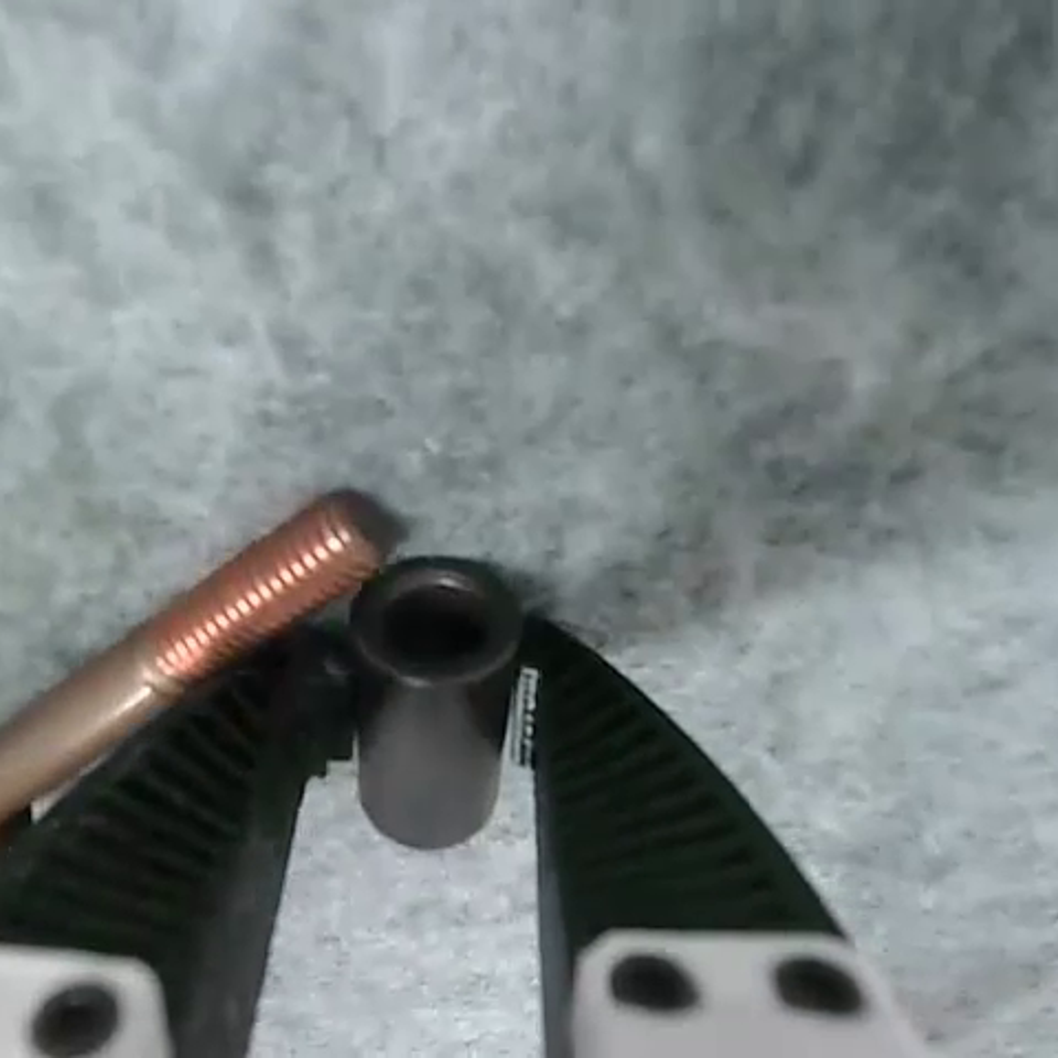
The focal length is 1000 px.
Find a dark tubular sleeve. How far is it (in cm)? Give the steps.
Location: (435, 759)
Edges: (364, 704), (508, 704)
Size in the image = 508 − 364 = 144 px
Real size ≈ 1.5 cm
Depth = focal length × real size ÷ size in the image = 1000 × 1.5 ÷ 144 = 10.4 cm
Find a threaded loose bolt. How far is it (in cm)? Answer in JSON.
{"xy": [146, 660], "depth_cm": 11.0}
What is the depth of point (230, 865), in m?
0.092
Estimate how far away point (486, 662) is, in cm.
9.9
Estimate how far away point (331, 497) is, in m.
0.099
